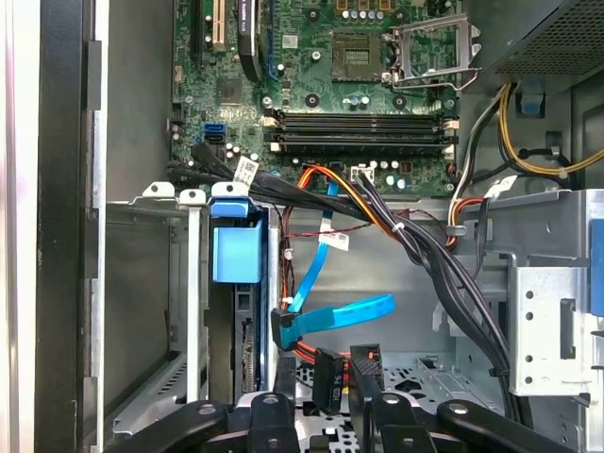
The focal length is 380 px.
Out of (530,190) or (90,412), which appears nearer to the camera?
(90,412)

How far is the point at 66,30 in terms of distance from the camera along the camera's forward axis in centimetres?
16.2

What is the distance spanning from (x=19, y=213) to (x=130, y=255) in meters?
0.17

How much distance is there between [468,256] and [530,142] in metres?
0.14

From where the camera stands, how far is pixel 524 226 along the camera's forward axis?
223mm

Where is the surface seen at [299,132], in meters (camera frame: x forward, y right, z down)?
(0.311, 0.000, -0.082)

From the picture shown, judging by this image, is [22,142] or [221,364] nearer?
[221,364]

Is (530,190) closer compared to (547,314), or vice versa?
(547,314)

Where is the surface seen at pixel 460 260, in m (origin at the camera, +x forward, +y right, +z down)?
(0.282, 0.121, 0.022)

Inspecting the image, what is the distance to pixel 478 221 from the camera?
0.26 meters

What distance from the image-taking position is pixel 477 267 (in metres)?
0.25

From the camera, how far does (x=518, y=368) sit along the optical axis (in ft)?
0.57

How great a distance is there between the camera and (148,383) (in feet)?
0.82

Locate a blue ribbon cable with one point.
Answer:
(343, 314)

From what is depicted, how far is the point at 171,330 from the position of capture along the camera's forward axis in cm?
32.9

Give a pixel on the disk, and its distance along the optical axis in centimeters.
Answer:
[247,344], 18.5 centimeters

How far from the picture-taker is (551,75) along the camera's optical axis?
11.54 inches

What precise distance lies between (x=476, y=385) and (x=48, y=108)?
1.067 feet

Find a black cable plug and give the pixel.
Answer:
[327,375]

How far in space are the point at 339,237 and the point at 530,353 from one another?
0.14m
